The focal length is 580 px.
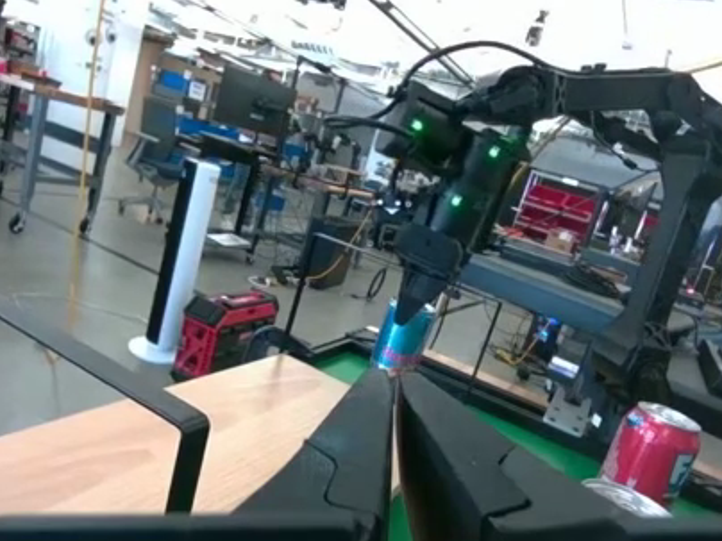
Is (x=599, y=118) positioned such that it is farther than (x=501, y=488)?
Yes

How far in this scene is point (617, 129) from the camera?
63.3 centimetres

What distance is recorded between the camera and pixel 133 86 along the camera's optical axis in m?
4.65

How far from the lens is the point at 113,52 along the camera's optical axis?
4.61m

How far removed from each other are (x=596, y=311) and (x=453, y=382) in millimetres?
202

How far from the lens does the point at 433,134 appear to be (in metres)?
0.56

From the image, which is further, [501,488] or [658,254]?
[658,254]

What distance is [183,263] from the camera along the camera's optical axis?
2.44 meters

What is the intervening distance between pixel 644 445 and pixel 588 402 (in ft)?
0.76

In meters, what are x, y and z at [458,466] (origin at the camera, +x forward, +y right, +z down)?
(0.068, 0.012, 0.023)

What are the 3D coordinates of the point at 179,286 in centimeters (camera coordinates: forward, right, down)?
(244.9, -77.7, 7.0)

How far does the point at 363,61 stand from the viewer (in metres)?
4.82

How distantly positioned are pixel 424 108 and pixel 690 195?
1.016 ft

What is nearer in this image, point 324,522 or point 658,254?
point 324,522

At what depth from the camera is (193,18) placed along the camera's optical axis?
4.84 m

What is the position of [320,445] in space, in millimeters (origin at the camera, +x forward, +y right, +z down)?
(73, -5, 22)

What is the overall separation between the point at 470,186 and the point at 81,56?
4.45 meters

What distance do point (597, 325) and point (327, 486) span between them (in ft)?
2.42

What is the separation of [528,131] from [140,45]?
188.09 inches

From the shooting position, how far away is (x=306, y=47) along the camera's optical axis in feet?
15.97

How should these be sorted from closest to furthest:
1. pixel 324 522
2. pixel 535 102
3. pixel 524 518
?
1. pixel 324 522
2. pixel 524 518
3. pixel 535 102

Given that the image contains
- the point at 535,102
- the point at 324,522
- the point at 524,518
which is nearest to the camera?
the point at 324,522

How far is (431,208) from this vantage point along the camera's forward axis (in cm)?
59.3
